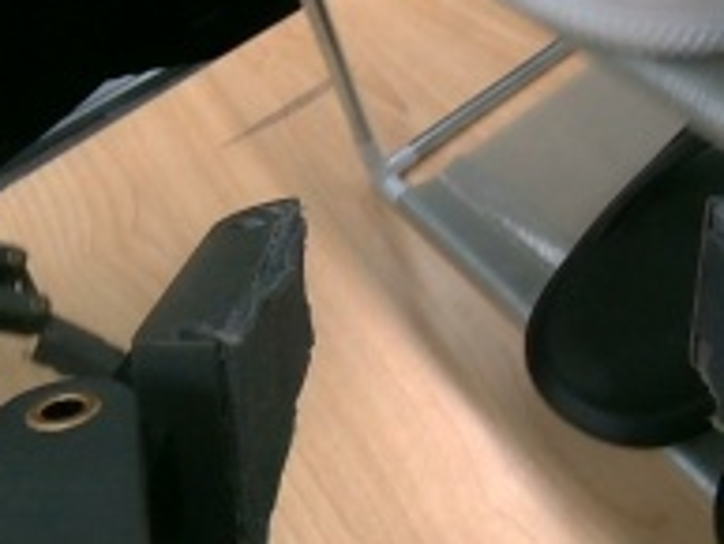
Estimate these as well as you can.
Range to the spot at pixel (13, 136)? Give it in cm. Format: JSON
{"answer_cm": 126.4}

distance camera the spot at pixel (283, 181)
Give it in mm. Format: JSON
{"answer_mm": 451}

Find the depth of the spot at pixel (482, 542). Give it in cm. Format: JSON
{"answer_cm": 32.1}

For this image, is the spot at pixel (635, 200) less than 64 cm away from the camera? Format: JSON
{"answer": true}

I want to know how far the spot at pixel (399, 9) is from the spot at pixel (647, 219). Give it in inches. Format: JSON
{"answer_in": 9.6}

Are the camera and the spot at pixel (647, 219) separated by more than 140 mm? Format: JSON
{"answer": true}

